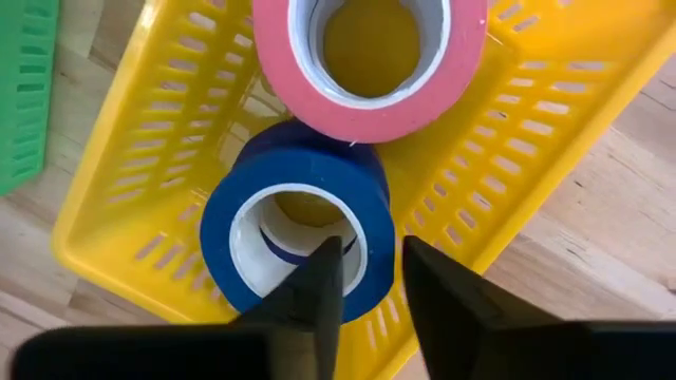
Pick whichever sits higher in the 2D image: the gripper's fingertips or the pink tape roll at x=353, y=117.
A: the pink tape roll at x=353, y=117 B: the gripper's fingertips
A
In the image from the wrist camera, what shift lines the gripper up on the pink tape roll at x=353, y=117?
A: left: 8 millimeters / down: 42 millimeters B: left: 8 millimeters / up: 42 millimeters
B
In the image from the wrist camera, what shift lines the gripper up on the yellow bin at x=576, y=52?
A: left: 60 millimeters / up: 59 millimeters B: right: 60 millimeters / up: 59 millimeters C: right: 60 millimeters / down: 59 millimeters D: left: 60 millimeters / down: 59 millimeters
B
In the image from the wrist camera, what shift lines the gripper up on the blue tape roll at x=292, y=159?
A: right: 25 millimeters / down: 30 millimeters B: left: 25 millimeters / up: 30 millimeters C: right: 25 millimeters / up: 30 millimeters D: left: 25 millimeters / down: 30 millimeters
B
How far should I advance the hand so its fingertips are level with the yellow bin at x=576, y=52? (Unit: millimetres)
16 millimeters
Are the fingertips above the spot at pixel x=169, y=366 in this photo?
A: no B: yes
B
